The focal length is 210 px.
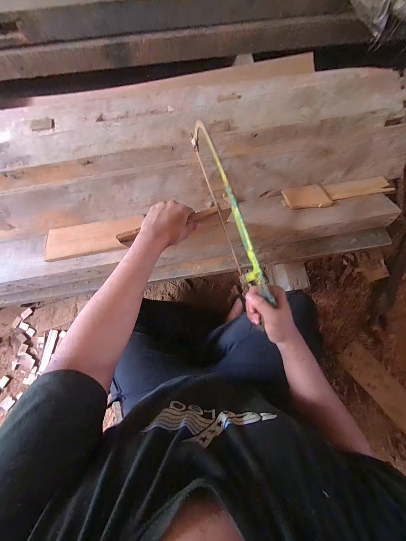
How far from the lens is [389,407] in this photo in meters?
0.766

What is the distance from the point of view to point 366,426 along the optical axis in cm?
77.3

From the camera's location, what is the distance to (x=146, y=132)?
1.996 feet

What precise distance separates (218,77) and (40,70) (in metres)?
0.657

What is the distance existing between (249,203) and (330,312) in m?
0.572

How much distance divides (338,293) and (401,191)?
0.556 metres

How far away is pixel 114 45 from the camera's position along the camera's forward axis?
734 millimetres

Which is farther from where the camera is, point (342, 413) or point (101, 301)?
point (342, 413)

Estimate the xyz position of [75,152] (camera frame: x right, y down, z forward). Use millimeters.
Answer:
(-366, -337, 593)

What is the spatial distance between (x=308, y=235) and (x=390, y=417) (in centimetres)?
78.1

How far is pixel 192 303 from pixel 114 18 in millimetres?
1000

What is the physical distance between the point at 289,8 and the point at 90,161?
841 millimetres

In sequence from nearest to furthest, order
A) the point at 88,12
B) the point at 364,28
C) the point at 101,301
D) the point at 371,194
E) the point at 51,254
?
the point at 101,301
the point at 51,254
the point at 371,194
the point at 88,12
the point at 364,28

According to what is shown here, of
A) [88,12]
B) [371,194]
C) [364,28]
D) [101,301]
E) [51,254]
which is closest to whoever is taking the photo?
[101,301]

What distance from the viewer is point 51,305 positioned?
2.722 feet

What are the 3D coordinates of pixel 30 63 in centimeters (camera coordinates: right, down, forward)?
(-61.0, -73.2, 73.1)

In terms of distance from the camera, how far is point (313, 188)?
600mm

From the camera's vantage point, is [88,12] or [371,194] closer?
[371,194]

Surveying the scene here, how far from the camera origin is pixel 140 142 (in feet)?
2.013

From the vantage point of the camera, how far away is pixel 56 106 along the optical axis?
0.677 m

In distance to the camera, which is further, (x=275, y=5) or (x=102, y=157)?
(x=275, y=5)

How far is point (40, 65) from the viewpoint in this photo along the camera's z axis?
74.7cm

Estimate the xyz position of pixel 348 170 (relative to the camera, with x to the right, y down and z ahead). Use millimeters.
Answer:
(424, -292, 603)
